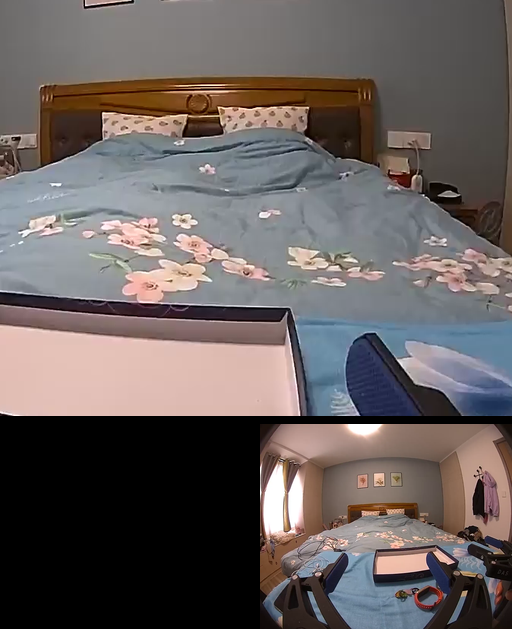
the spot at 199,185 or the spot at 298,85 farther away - the spot at 298,85
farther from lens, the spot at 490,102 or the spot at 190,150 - the spot at 490,102
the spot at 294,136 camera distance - 2.13 metres
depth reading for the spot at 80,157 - 2.00 metres
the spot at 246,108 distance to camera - 2.24 metres
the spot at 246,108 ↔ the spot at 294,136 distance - 0.29 metres
